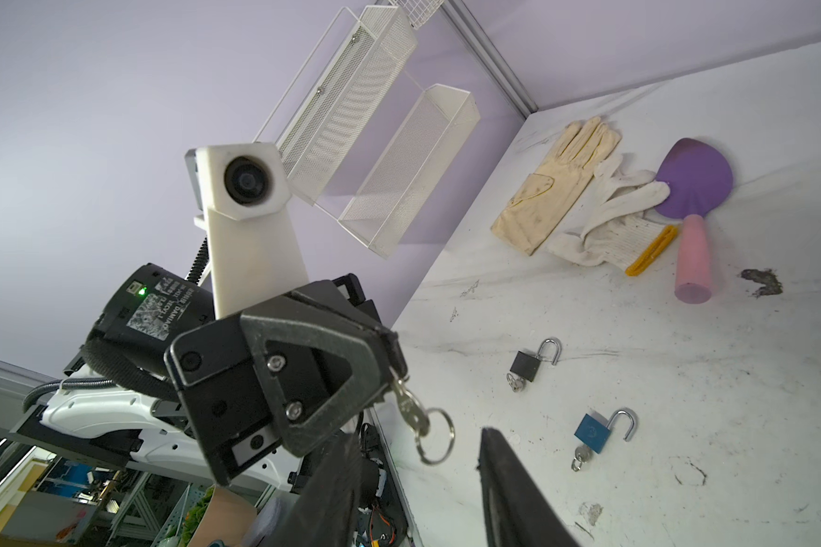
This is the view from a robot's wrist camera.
Which side of the small silver key @ (411, 411), left or right as the camera sees it, would you poke so that it slides closer to the blue padlock @ (593, 432)?
=> Left.
Does the blue padlock @ (593, 432) fail to be farther from the lens than the small silver key @ (411, 411)?
=> No.
In which direction, leftward or rightward from the camera, would a sideways sweep of the small silver key @ (411, 411) bring it into contact with the blue padlock @ (593, 432)?
=> Rightward.
If this scene were split into depth-ordered layers for compositing, would the layer for the small silver key @ (411, 411) sit above the layer for the black padlock @ (525, 364)?
=> Yes.
